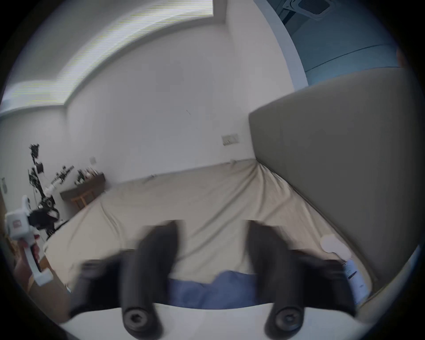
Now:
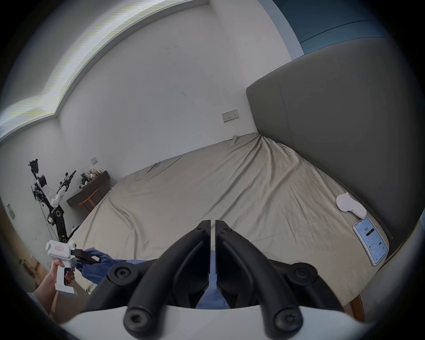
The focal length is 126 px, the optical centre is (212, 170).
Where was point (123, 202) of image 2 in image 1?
[114, 209]
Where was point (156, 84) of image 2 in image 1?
[163, 98]
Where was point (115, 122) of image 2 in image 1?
[119, 128]
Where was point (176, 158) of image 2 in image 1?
[172, 174]
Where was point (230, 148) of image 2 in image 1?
[226, 173]
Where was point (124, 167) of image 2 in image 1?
[121, 173]
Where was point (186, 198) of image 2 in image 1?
[173, 217]
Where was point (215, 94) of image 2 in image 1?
[218, 116]
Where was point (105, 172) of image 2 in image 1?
[102, 174]
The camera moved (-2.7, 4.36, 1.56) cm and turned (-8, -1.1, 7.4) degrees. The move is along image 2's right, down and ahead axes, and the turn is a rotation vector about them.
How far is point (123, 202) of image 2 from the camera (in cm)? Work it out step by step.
Same point in image 1: (114, 209)
Lens distortion: too large to triangulate
Depth by eye: about 84.6 cm
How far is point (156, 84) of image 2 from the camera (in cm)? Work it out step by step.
Same point in image 1: (163, 98)
Lens distortion: too large to triangulate
Depth by eye: about 111.4 cm
